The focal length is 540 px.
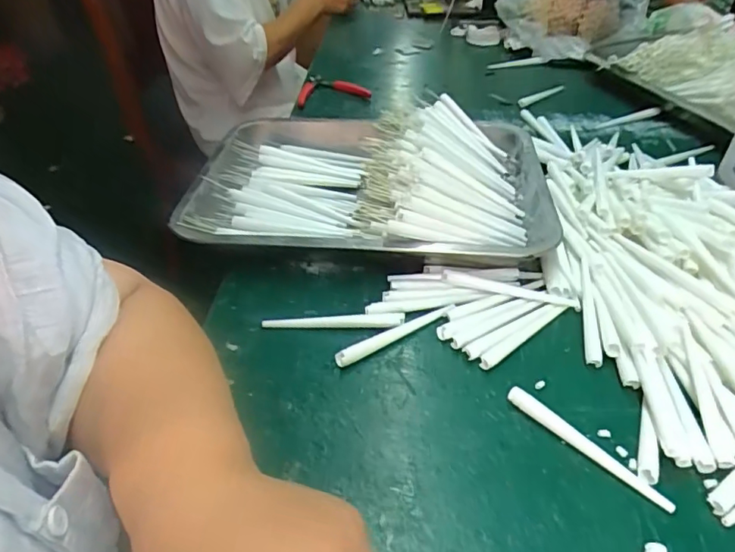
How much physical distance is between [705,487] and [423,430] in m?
0.173

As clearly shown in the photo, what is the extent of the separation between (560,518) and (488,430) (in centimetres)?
6.7

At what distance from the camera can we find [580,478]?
33.2 centimetres

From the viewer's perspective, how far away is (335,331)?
42.4 centimetres

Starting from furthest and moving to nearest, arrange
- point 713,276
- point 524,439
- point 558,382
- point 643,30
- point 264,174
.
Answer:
point 643,30, point 264,174, point 713,276, point 558,382, point 524,439

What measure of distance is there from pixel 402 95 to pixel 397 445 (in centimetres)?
59.5

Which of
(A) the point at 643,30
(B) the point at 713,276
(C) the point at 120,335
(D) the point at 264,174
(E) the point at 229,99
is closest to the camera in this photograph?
(C) the point at 120,335

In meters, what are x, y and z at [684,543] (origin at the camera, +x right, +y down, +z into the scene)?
(0.180, 0.151, 0.304)

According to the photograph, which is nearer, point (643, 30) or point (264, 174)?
point (264, 174)

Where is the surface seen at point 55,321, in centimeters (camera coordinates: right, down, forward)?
(-15.7, 2.3, 26.9)

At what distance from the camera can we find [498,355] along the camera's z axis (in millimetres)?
403

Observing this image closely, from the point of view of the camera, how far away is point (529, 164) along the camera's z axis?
55.4 centimetres

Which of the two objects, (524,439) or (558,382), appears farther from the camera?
(558,382)

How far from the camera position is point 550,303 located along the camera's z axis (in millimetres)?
445

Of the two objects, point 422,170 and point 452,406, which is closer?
point 452,406

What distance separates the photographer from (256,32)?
104.6 cm

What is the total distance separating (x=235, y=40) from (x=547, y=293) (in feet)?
2.936

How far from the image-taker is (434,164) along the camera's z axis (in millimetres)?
486

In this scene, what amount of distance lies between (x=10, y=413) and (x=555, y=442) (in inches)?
12.29

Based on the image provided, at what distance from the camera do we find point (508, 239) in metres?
0.461

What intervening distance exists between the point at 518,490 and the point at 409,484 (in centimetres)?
6.6

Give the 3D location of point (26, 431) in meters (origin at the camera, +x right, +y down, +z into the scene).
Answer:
(-0.167, 0.076, 0.262)

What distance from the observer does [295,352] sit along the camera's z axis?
1.343ft
